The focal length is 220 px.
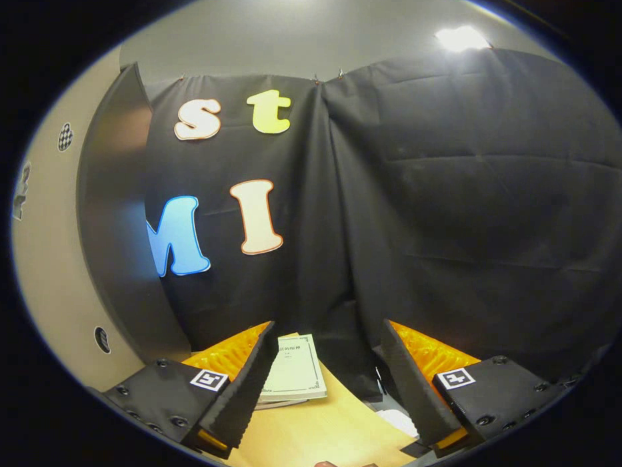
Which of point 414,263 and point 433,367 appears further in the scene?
point 414,263

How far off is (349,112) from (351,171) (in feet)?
0.970

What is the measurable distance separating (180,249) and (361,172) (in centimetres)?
71.5

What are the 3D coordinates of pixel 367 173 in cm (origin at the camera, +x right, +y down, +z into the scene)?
(20.0, -24.6, 71.2)

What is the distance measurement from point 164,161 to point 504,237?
1.109 meters

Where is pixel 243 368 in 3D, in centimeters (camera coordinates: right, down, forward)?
(-3.6, 7.7, 8.4)

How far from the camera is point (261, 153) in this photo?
781 millimetres

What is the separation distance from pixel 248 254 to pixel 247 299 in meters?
0.200

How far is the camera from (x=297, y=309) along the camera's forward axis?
849 millimetres

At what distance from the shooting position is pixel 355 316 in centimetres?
81.4

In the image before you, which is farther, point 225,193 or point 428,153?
point 225,193

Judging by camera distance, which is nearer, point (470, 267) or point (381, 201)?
point (470, 267)

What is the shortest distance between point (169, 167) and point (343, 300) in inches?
35.55

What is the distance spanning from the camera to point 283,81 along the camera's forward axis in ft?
2.585

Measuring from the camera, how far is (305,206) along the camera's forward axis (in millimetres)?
831

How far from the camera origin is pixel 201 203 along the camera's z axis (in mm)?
681

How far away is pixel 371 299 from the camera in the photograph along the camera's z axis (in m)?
0.717

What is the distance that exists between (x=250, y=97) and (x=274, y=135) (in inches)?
10.14

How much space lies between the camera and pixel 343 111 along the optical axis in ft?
2.440

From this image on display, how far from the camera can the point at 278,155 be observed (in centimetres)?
79.9

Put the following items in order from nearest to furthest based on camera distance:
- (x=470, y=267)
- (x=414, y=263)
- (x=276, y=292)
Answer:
(x=470, y=267), (x=414, y=263), (x=276, y=292)

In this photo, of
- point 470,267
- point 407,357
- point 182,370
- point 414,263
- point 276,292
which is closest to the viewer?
point 182,370

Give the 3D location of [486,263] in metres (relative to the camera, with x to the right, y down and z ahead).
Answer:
(0.490, 0.096, 0.443)
